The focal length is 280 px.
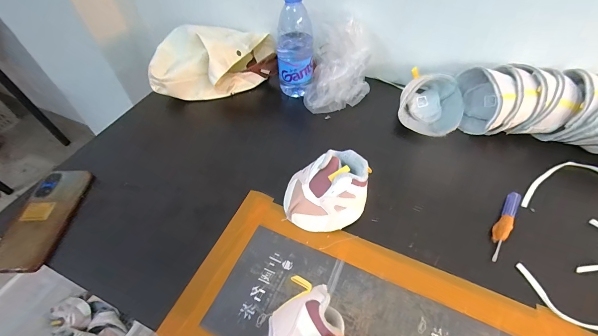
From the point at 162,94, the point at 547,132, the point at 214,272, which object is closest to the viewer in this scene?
the point at 214,272

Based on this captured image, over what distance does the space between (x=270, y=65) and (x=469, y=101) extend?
403 millimetres

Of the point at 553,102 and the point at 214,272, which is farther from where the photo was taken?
the point at 553,102

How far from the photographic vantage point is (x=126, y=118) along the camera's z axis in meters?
0.56

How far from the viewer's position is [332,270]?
367mm

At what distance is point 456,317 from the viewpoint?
0.33m

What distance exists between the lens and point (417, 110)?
21.23 inches

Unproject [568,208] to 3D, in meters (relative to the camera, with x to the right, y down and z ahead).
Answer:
(0.397, 0.060, 0.416)

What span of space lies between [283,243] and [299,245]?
23 mm

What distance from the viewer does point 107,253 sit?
0.43 meters

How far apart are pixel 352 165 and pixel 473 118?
0.954 feet

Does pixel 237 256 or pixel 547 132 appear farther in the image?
pixel 547 132

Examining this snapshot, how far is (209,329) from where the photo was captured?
1.086 feet

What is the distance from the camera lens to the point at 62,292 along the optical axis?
919 mm

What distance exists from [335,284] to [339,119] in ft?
1.05

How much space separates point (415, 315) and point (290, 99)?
0.45 metres

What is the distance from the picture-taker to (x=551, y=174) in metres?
0.45

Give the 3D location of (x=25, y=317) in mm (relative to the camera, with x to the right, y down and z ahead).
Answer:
(-820, 448, 846)

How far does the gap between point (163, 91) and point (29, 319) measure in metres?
0.86

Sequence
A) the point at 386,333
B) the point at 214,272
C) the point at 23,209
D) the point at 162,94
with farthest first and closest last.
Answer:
the point at 162,94 → the point at 23,209 → the point at 214,272 → the point at 386,333

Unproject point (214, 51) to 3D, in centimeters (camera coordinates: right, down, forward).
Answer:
(-16.8, -23.3, 56.4)

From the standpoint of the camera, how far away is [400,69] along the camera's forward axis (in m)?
0.61

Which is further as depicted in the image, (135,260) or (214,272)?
(135,260)
